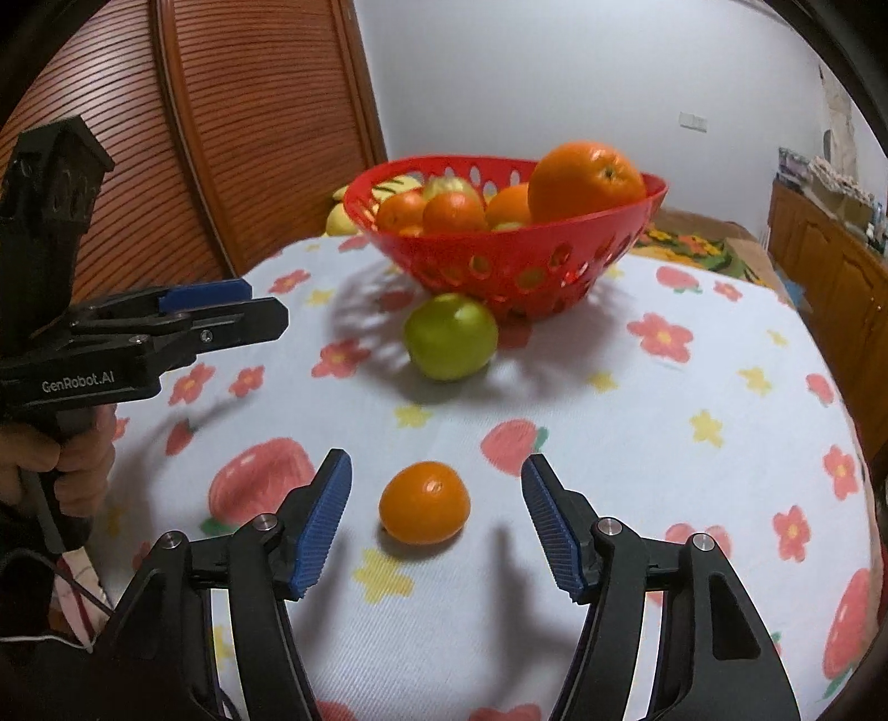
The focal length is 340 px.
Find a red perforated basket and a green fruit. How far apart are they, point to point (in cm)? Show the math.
Red perforated basket: at (516, 243), depth ≈ 14.9 cm
Green fruit: at (452, 336), depth ≈ 17.9 cm
Gap in the image plane ≈ 5.1 cm
Depth gap = 17.9 - 14.9 = 3.0 cm
Straight-line distance = √(gap in the image plane² + depth gap²) = √(5.1² + 3.0²) = 5.9 cm
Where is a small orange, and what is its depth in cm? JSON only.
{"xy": [424, 502], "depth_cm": 12.3}
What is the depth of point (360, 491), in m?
0.162
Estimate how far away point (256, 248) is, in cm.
79.1
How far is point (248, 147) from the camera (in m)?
0.661
